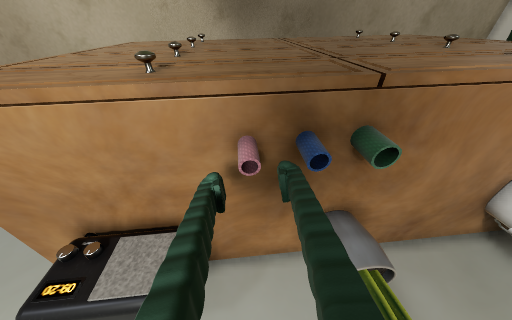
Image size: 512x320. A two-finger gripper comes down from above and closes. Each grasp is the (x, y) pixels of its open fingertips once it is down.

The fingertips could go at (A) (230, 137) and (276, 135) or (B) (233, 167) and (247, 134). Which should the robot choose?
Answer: B

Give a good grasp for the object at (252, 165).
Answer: [[230, 156], [265, 152]]

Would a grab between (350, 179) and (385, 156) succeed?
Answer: No

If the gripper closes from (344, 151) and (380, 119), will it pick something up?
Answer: No

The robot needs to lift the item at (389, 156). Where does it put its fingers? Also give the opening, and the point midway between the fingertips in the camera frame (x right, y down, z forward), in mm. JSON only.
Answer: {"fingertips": [[356, 160], [392, 131]], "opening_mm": 65, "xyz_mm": [188, -21, 295]}

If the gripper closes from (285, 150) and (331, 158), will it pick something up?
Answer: Yes

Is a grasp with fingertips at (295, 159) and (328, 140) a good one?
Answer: Yes

